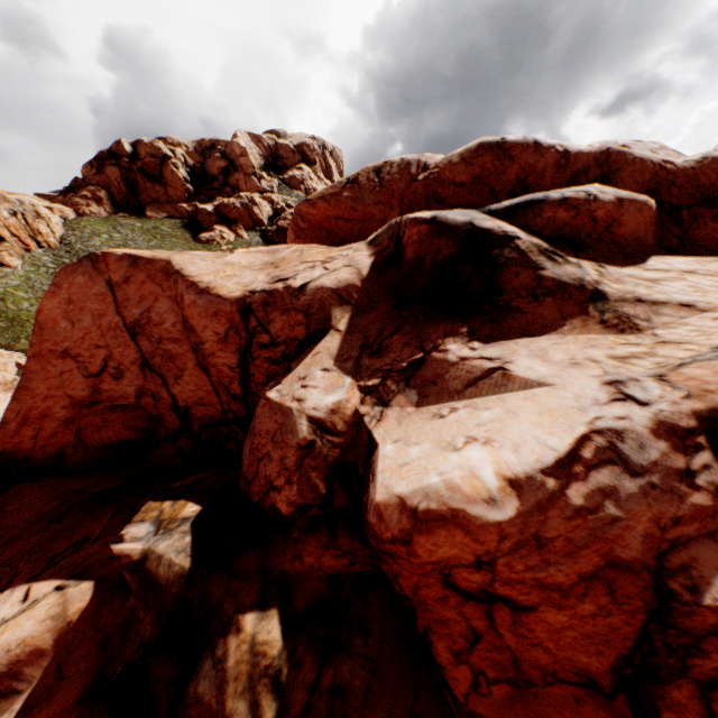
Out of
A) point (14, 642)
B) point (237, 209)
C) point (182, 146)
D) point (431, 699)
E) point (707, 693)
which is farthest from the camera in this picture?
point (182, 146)

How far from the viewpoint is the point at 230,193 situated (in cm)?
6725

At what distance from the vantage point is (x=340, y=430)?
1129cm

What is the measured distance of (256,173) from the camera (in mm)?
70062

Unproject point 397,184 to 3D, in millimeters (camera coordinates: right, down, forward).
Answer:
(2365, -10660, 21938)

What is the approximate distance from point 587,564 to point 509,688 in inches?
129

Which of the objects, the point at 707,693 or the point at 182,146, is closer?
the point at 707,693

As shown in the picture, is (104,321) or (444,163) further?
(444,163)

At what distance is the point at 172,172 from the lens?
5956cm

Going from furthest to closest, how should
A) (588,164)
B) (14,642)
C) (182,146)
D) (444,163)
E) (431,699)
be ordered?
(182,146) > (444,163) > (588,164) > (14,642) > (431,699)

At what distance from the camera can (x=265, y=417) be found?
12.2 m

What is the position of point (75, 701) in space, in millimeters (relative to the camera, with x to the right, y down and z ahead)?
(-7909, 9569, 10023)

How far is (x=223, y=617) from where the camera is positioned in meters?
9.23

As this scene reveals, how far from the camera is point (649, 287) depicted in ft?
39.7

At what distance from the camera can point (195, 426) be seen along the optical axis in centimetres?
1831

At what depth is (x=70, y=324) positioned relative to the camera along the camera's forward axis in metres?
18.6

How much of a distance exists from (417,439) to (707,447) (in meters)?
5.93

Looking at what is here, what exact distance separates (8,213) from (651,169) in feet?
192

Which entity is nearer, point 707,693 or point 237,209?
point 707,693

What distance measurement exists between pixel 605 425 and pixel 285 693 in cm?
933

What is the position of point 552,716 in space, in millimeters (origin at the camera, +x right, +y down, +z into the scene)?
(3767, 6956, 6988)

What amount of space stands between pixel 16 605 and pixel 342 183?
81.6 ft

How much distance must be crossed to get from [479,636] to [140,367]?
60.7ft
